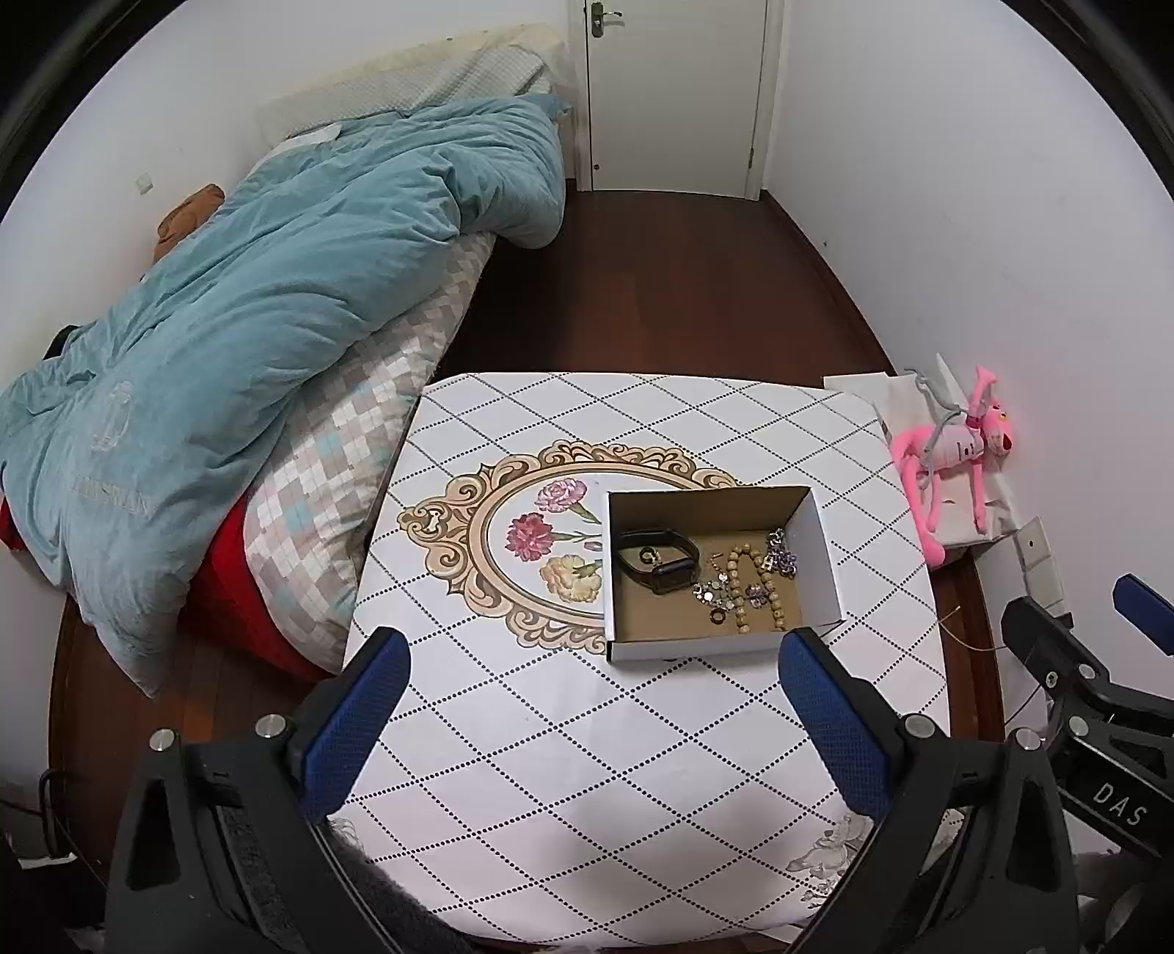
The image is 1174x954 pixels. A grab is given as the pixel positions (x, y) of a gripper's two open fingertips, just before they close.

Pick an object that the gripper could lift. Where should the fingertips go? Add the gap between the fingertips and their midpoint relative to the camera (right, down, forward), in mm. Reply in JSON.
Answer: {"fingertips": [[668, 554], [677, 605]], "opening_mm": 46, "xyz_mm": [69, 68, 373]}

